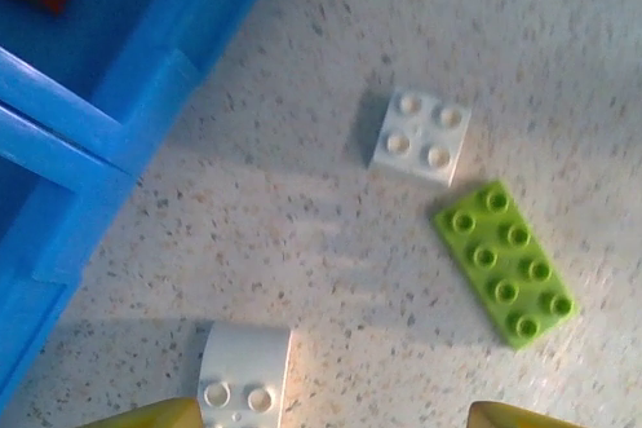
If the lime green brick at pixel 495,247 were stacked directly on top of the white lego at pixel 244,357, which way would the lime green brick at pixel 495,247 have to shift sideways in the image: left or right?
left
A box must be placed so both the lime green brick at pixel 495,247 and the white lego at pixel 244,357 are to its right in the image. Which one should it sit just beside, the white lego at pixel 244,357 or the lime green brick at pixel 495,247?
the white lego
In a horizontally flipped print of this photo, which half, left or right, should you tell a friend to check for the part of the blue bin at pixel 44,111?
right
